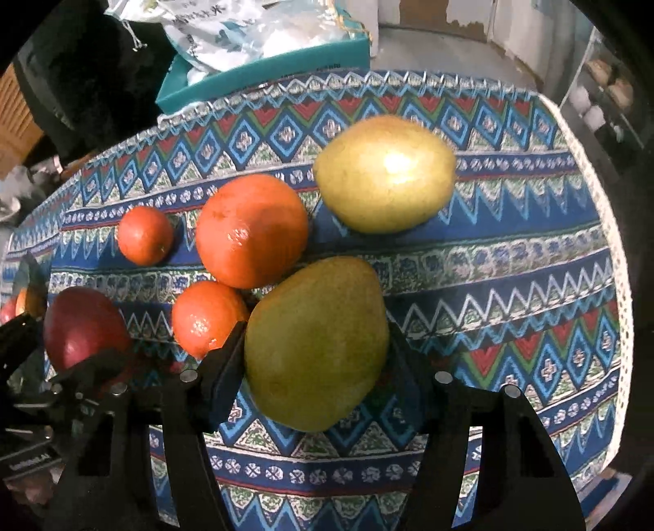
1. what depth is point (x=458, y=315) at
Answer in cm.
I'd estimate 13.3 centimetres.
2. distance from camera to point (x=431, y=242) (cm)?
Roughly 15.0 centimetres from the viewpoint.
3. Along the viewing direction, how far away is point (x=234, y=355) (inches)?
It's roughly 3.4 inches from the lens.
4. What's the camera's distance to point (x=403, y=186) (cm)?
Its depth is about 10.8 centimetres.
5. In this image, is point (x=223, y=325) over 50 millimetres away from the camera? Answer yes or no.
yes
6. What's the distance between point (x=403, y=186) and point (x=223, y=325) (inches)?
The distance is about 4.3 inches.
